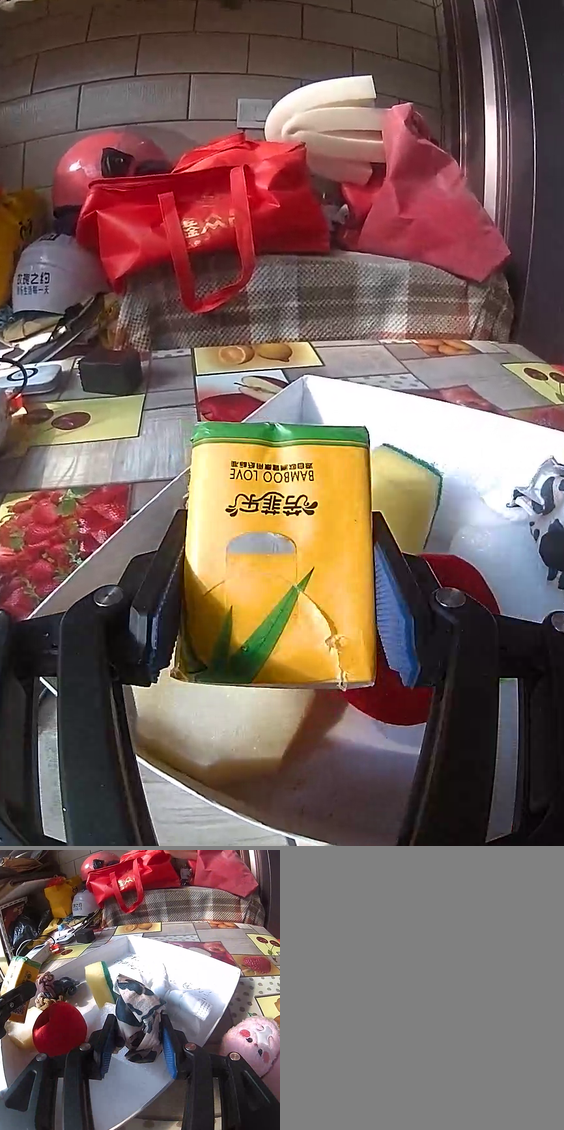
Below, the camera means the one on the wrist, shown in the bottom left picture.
Q: Compare the depth of the pale foam block located at 20,1034 and the black-and-white patterned cloth located at 139,1009. Which is farther?
A: the pale foam block
Q: Compare the depth of the yellow-and-green sponge located at 99,982 and the red round cushion located at 59,1029. Which is farther?
A: the yellow-and-green sponge
Q: Estimate the camera's range to the pink plush toy located at 252,1041.
A: 95 millimetres
Q: Can the hand, opened 70 millimetres, get around the black-and-white patterned cloth located at 139,1009?
A: yes
